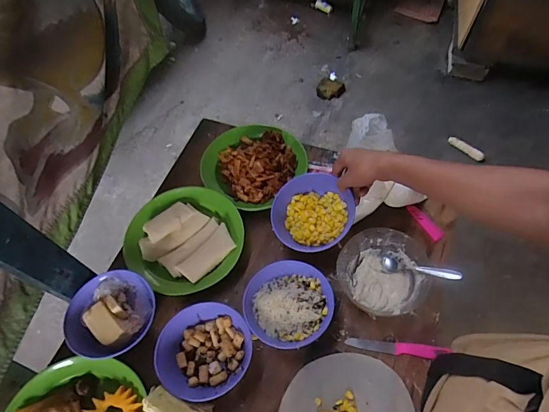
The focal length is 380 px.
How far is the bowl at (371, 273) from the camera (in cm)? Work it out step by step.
Edges: (336, 280), (430, 280)
True span across the view ≈ 16.2 cm
Span in pixels = 430 - 336 = 94 px
Depth = focal length · true span / span in pixels = 380 · 16.2 / 94 = 65.5 cm
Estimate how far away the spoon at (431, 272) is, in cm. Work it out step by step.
Edges: (381, 261), (460, 280)
True span across the view ≈ 13.9 cm
Span in pixels = √((460 - 381)² + (280 - 261)²) = 81 px
Depth = focal length · true span / span in pixels = 380 · 13.9 / 81 = 65.2 cm
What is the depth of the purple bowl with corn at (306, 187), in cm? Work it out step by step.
Edges: (270, 212), (355, 212)
True span across the view ≈ 16.0 cm
Span in pixels = 355 - 270 = 85 px
Depth = focal length · true span / span in pixels = 380 · 16.0 / 85 = 71.5 cm
